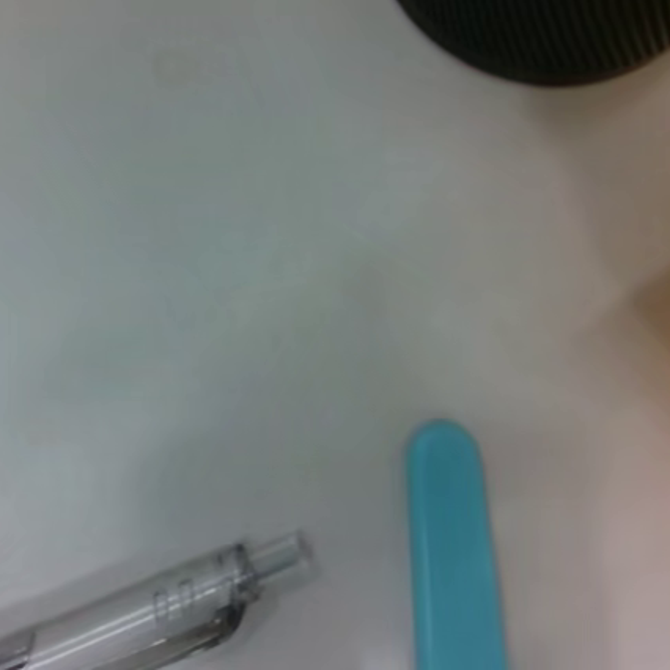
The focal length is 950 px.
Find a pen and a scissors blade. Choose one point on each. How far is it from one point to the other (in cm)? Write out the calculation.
Pen: at (137, 615), depth ≈ 18.5 cm
Scissors blade: at (455, 560), depth ≈ 18.7 cm
Gap across the image ≈ 6.3 cm
Depth gap = 18.7 - 18.5 = 0.2 cm
Straight-line distance = √(gap across the image² + depth gap²) = √(6.3² + 0.2²) = 6.3 cm
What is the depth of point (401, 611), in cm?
19.0
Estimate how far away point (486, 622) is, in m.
0.185
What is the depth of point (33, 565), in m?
0.188
